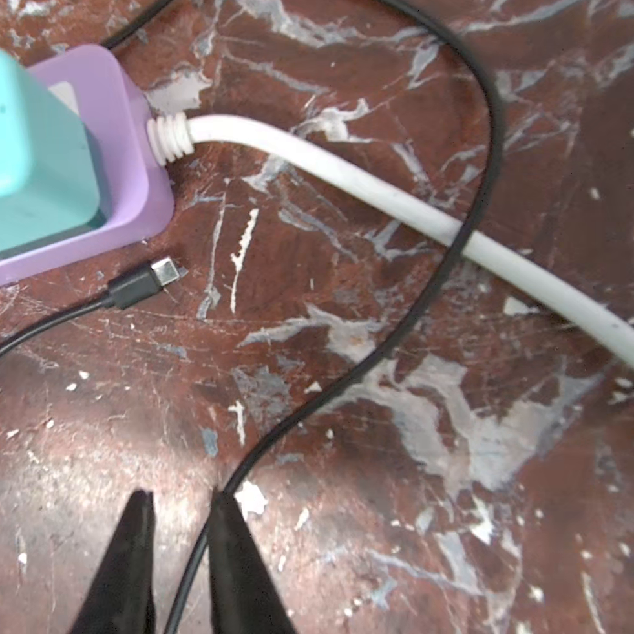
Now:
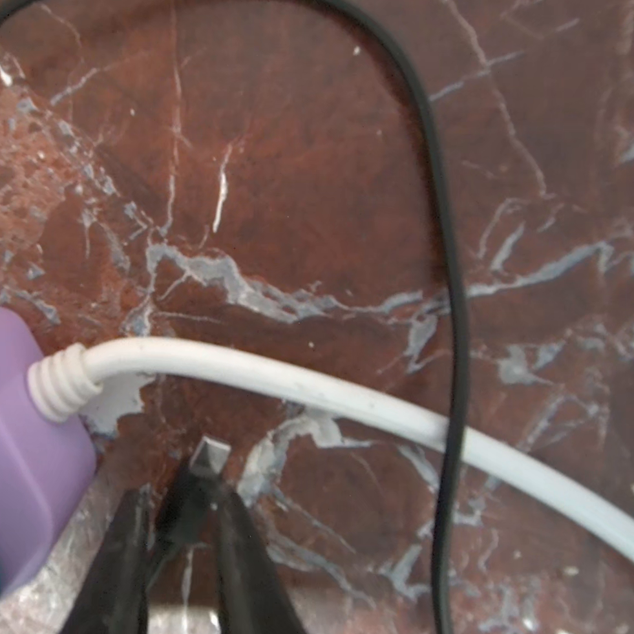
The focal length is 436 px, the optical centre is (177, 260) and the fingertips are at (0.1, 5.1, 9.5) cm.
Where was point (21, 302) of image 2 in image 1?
[122, 26]
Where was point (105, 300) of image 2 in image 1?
[181, 26]
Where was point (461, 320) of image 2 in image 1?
[458, 50]
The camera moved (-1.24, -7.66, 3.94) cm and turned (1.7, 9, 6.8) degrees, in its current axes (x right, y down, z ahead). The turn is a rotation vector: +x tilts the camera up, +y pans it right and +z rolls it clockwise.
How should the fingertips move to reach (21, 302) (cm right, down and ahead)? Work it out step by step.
In image 1: (122, 26)
Lens distortion: small, but non-square pixels can throw off triangulation
Depth ≈ 10.9 cm
Right of the camera = (x - centre x) · depth / focal length = (21 - 177) · 10.9 / 436 = -3.9 cm
Down from the camera = (y - centre y) · depth / focal length = (302 - 260) · 10.9 / 436 = 1.1 cm
Offset = (right, down, depth) - fingertips = (-3.9, 1.1, 10.9) - (0.1, 5.1, 9.5) = (-4.0, -4.0, 1.4) cm
Between the fingers? no
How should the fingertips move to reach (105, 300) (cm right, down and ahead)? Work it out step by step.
In image 1: (181, 26)
Lens distortion: small, but non-square pixels can throw off triangulation
Depth ≈ 10.8 cm
Right of the camera = (x - centre x) · depth / focal length = (105 - 177) · 10.8 / 436 = -1.8 cm
Down from the camera = (y - centre y) · depth / focal length = (300 - 260) · 10.8 / 436 = 1.0 cm
Offset = (right, down, depth) - fingertips = (-1.8, 1.0, 10.8) - (0.1, 5.1, 9.5) = (-1.9, -4.1, 1.3) cm
Between the fingers? no
